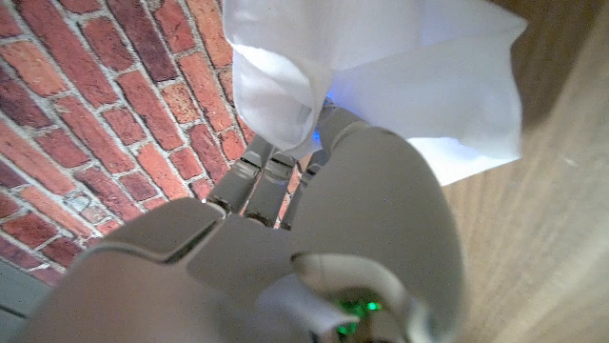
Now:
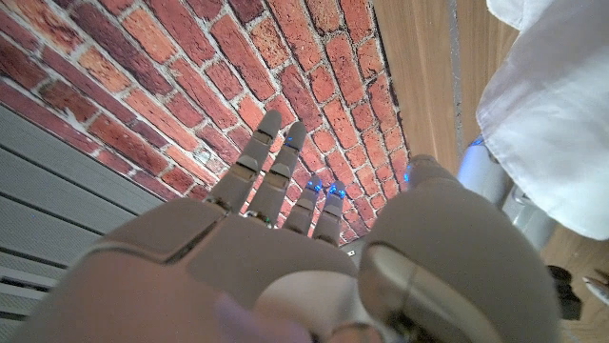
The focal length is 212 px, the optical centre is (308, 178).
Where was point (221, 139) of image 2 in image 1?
[109, 184]
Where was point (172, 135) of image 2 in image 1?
[36, 174]
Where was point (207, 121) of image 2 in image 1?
[94, 163]
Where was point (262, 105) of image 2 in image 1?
[166, 154]
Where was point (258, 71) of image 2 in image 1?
[166, 124]
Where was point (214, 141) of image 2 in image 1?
[99, 185]
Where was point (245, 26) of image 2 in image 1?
[156, 84]
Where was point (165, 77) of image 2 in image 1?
[43, 110]
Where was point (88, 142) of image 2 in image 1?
out of view
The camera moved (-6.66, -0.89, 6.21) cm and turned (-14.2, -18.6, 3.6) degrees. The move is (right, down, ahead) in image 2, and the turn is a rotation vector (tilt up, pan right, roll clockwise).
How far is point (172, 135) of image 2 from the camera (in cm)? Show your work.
Match in image 1: (36, 174)
Lens distortion: small
With the camera's turn undone = (36, 174) rotated by (14.2, 18.6, -3.6) degrees = (163, 139)
Disparity in x = 163 − 172 = -9 px, too small to triangulate
Depth by eye ≈ 58.9 cm
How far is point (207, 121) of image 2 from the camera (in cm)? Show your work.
Match in image 1: (94, 163)
Lens distortion: small
With the camera's turn undone = (94, 163) rotated by (14.2, 18.6, -3.6) degrees = (195, 127)
Disparity in x = 195 − 207 = -12 px
Pixels from centre = 195 − 308 = -113 px
Depth = (focal length × move right − pixels from centre × move ahead) / disparity = (212 × (-6.66) − (-113) × 6.21) / (-12) = (-1411.92 − (-701.73)) / (-12) = -710.19 / (-12) = 59.2 cm
